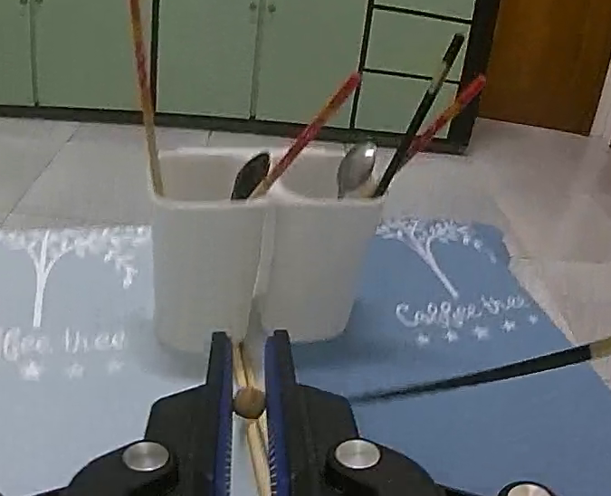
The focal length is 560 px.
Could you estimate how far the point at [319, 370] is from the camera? The depth is 0.386 m.
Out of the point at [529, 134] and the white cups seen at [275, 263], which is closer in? The white cups seen at [275, 263] is the nearer one.
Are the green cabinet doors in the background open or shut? They are shut.
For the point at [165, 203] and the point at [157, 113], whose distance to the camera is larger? Probably the point at [157, 113].
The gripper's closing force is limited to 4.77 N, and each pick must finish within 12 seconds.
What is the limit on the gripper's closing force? The closing force is limited to 4.77 N.
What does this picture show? A gripper holds chopsticks in front of a white utensil holder with chopsticks and spoons in it, on a blue mat printed with white trees.
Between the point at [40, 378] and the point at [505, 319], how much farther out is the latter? That's about 0.127 m.
